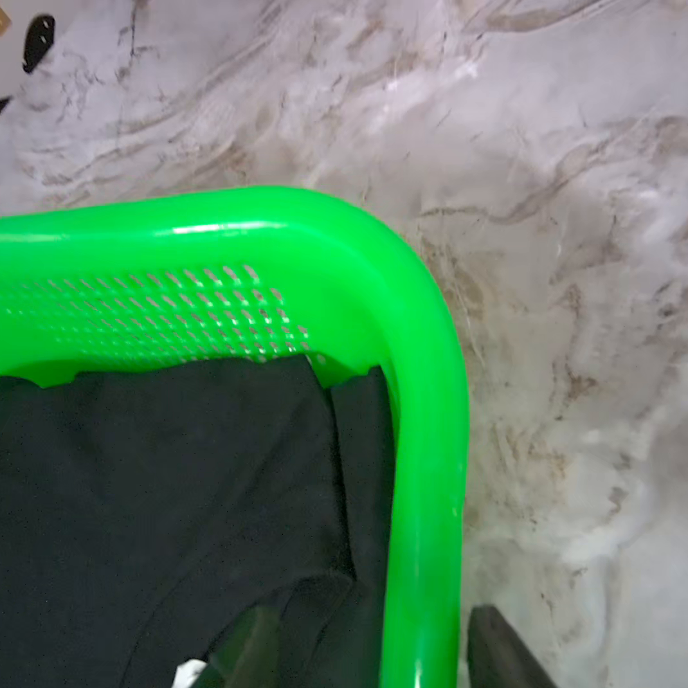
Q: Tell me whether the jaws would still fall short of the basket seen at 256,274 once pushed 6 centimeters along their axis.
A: Yep.
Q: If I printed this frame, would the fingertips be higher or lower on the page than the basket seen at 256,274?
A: Lower.
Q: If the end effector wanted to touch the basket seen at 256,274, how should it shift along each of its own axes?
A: Left 4.1 centimeters, up 5.3 centimeters and forward 8.4 centimeters.
